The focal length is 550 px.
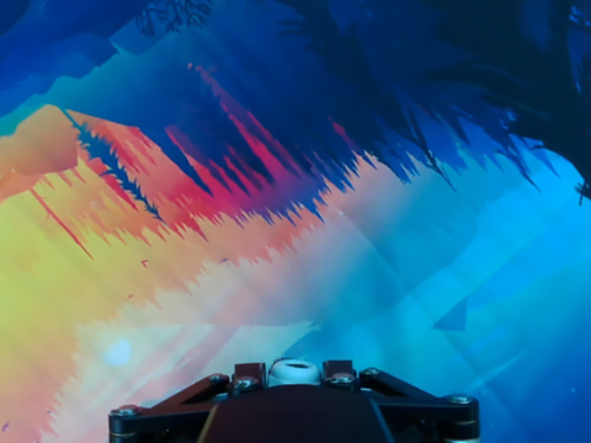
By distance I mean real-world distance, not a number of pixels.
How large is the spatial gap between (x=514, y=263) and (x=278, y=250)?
18.6 centimetres

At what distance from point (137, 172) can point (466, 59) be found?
0.891ft

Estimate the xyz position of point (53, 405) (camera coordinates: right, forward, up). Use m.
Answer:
(-0.186, 0.427, -0.141)

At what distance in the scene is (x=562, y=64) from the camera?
440 millimetres

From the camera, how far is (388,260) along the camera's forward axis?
43.7 cm

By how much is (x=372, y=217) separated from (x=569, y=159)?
16.2cm

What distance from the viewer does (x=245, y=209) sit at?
1.425 ft

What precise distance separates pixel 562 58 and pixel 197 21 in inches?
11.29

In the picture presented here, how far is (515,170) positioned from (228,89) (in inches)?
9.20

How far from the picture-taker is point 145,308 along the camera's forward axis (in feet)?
1.415

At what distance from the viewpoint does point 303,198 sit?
435mm

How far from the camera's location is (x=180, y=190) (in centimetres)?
43.3

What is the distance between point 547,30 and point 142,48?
31.7 cm

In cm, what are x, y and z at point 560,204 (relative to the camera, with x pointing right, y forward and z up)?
(20.9, 43.9, 1.3)

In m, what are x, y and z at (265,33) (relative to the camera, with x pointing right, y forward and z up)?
(-0.023, 0.435, 0.146)

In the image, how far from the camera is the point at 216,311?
1.422 feet

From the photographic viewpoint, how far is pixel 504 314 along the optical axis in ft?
1.436

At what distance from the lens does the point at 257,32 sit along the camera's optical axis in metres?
0.434
